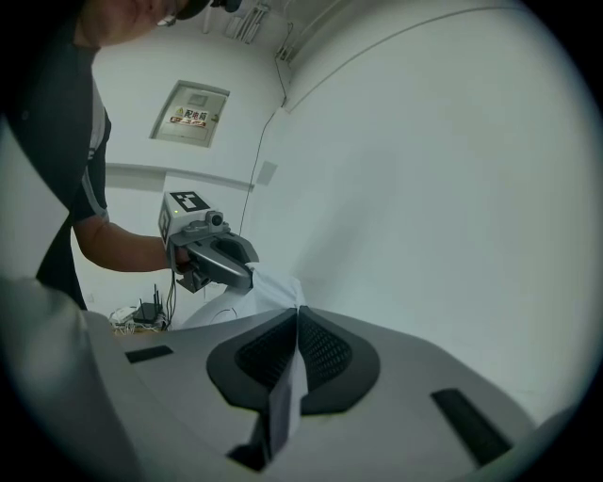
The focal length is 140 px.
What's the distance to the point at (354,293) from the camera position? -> Somewhere near 41.1 centimeters.
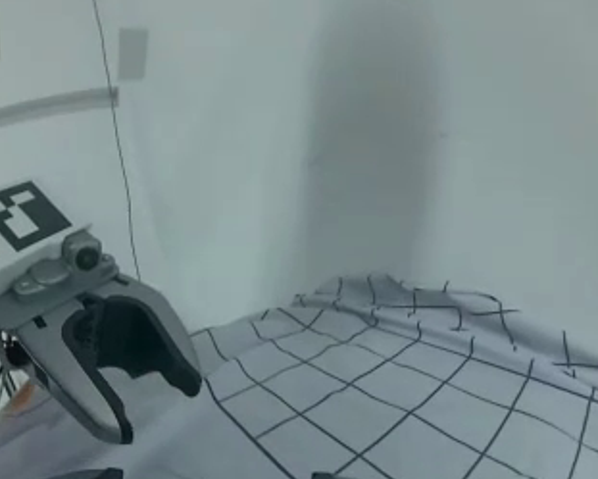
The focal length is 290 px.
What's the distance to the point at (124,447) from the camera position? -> Somewhere near 17.2 centimeters.
